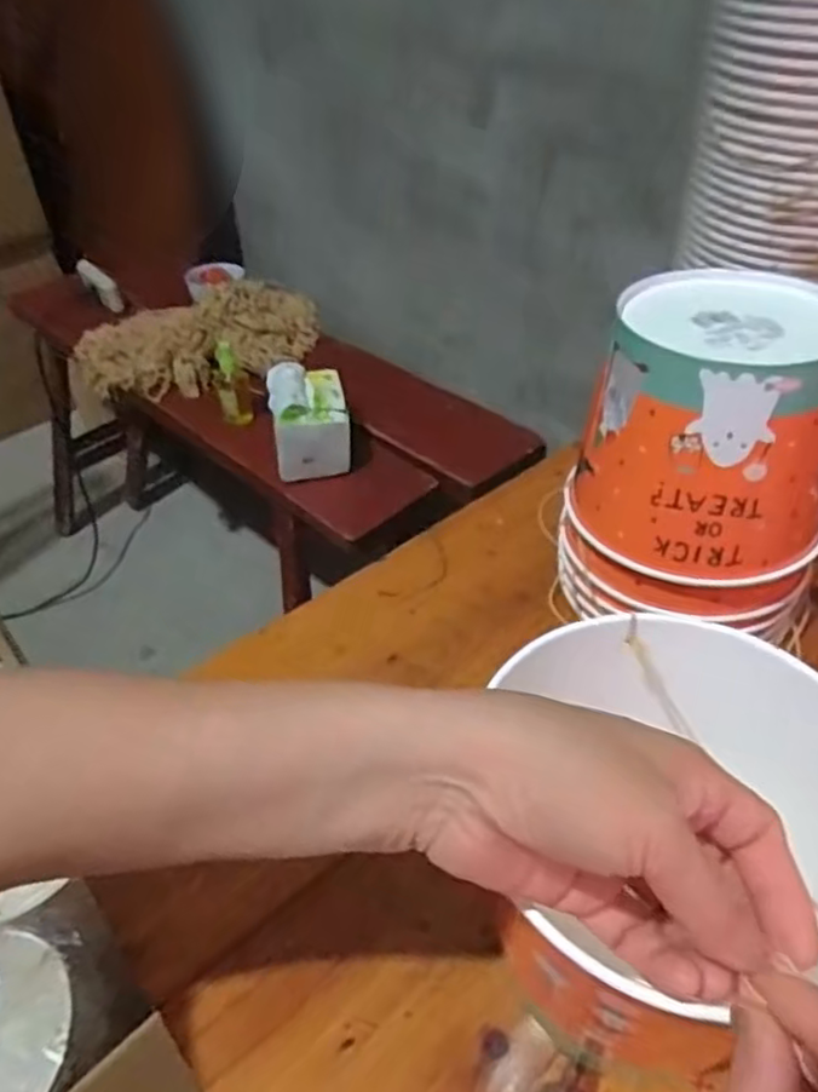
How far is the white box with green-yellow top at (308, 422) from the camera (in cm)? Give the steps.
Edges: (295, 362), (313, 480)
Physical size: about 15.9 cm
Size in the image = sqrt((313 - 295)^2 + (480 - 362)^2) = 119 px
Focal length: about 760 px
Depth = focal length * physical size / size in the image = 760 * 15.9 / 119 = 101.5 cm
